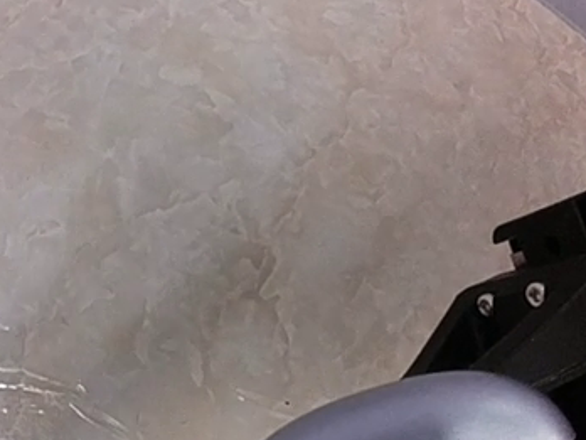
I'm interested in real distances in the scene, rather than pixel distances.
[INFO] distance between the spot at [361, 284] and the spot at [401, 164]: 0.09 m
[INFO] measured depth of the spot at [189, 0]: 0.38 m
[INFO] the spot at [462, 93] / the spot at [152, 240] distance: 0.24 m
